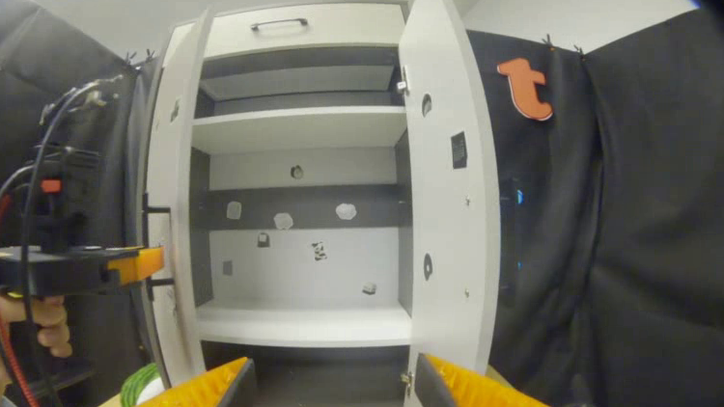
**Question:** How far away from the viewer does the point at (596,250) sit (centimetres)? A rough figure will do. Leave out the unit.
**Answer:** 81

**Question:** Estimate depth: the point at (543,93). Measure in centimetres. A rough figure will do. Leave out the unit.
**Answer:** 89

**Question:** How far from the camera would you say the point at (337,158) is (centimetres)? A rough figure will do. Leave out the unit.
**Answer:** 80

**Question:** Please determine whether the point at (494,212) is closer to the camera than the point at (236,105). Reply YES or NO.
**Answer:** YES

